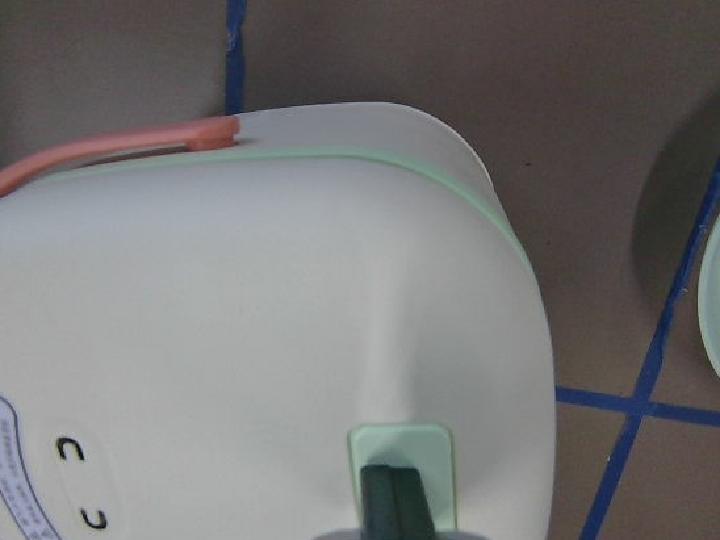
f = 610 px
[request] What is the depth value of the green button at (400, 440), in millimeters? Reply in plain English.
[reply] The estimated depth of the green button at (400, 440) from the camera is 154 millimetres.
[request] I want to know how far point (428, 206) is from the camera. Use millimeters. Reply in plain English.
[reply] The picture puts point (428, 206) at a depth of 149 millimetres.
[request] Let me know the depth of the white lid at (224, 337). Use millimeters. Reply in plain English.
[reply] The white lid at (224, 337) appears at a camera distance of 149 millimetres.
